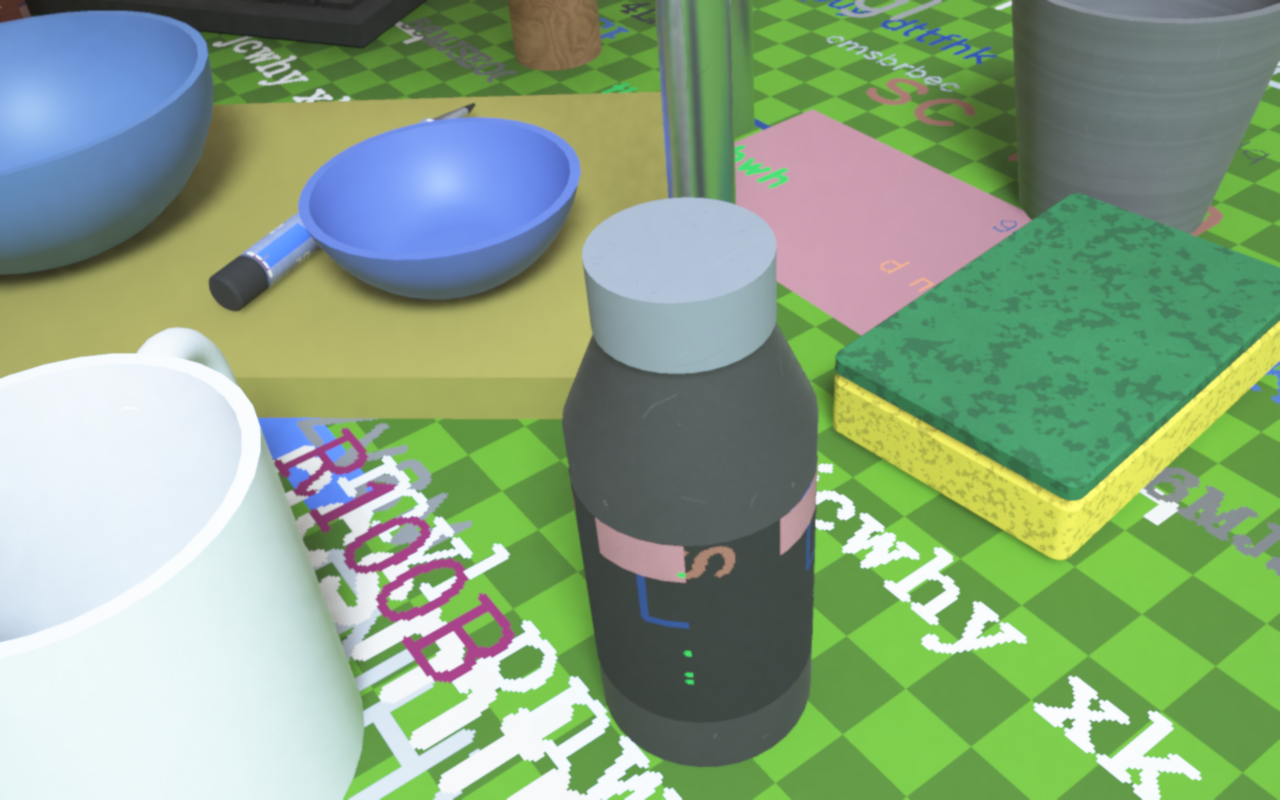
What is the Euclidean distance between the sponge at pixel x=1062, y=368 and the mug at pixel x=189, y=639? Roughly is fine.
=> 20 centimetres
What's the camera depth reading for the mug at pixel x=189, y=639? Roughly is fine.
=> 18 centimetres
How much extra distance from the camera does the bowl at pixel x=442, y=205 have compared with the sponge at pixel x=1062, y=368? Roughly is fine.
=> 9 centimetres
